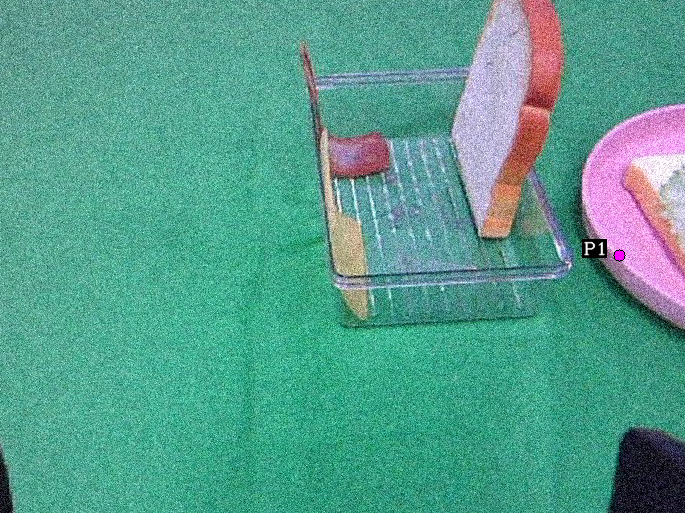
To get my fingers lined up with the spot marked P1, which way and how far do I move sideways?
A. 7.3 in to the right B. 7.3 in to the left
A

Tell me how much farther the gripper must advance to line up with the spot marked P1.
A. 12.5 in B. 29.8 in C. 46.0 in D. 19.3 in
A

